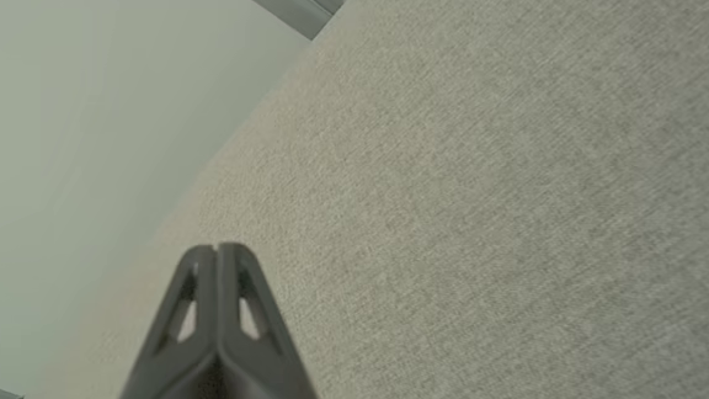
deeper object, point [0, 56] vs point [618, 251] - point [0, 56]
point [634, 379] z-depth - 18.3 cm
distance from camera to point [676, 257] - 19.1 cm
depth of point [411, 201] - 27.8 cm
